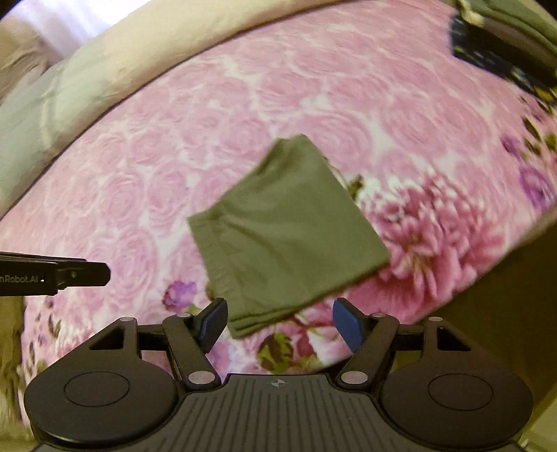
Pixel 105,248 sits 40.5cm from the camera.
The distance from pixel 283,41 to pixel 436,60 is 36.1cm.
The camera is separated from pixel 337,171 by 35.8cm.
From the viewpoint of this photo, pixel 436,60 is 39.2cm away.
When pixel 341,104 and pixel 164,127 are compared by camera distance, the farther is pixel 164,127.
